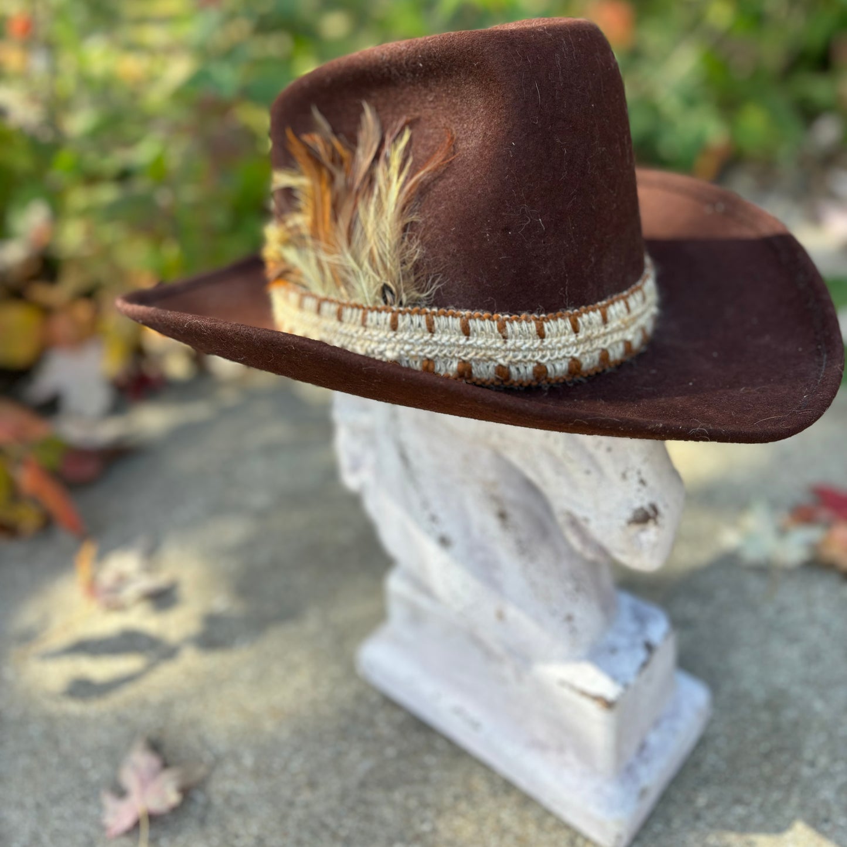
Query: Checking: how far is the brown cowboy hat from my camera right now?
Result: Roughly 572 millimeters.
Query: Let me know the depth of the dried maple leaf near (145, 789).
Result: Roughly 742 millimeters.
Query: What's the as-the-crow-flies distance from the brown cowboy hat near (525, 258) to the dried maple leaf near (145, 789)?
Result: Roughly 417 millimeters.
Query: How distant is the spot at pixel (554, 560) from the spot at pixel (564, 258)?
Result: Roughly 197 millimeters.
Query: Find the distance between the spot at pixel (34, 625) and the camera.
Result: Roughly 919 millimeters.
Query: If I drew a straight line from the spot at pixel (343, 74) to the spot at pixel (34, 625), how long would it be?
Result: Roughly 531 millimeters.
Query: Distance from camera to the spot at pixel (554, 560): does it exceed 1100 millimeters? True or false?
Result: False.
